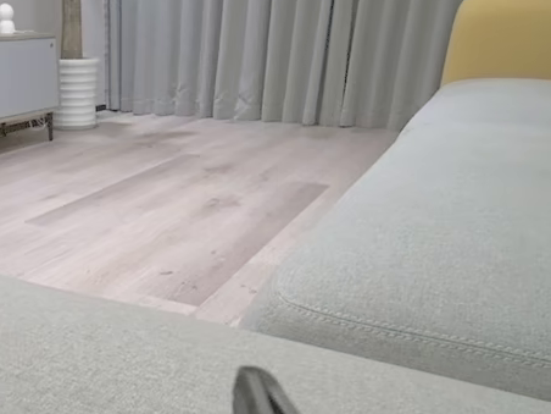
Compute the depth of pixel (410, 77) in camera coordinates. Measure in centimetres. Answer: 366.4 centimetres
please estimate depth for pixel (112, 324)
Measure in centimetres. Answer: 40.2 centimetres
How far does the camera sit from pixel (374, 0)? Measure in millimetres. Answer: 3628 millimetres
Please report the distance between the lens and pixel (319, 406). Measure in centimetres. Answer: 32.5 centimetres
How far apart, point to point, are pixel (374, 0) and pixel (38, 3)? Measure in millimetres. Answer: 1761 millimetres
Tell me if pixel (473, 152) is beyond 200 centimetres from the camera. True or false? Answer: False
